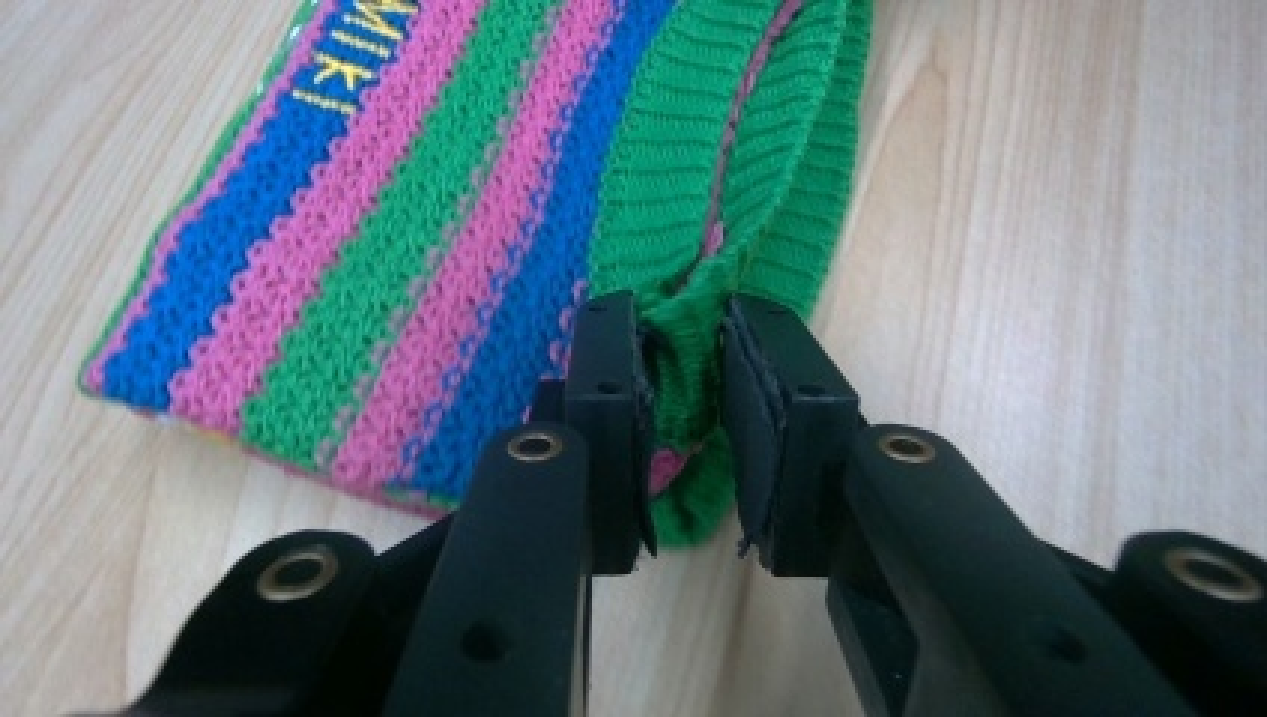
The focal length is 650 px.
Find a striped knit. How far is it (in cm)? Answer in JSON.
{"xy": [494, 159], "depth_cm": 12.8}
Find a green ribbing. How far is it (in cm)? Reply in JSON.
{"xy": [297, 416], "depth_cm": 11.3}
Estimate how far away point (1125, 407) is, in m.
0.110
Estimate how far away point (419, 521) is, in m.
0.118
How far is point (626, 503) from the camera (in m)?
0.078
